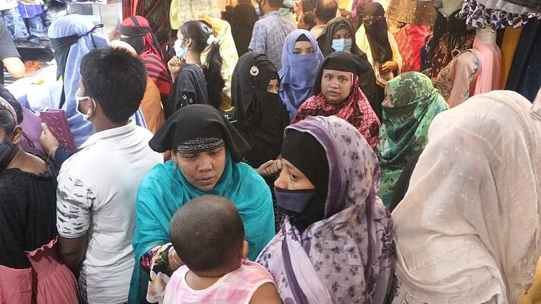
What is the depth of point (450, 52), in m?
2.607
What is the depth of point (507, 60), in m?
2.119
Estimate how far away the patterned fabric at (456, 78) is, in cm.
248.4
